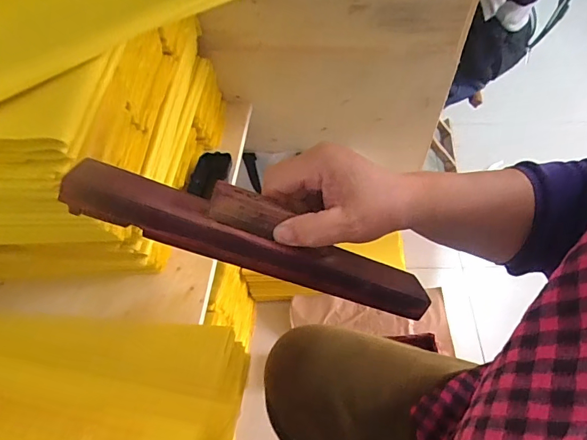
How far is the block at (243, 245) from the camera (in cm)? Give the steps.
Opposite edges: (59, 182), (427, 294)
Physical size: about 26.4 cm
Apparent size = sqrt((427 - 59)^2 + (294 - 182)^2) = 385 px
Focal length: about 430 px
Depth = focal length * physical size / apparent size = 430 * 26.4 / 385 = 29.5 cm
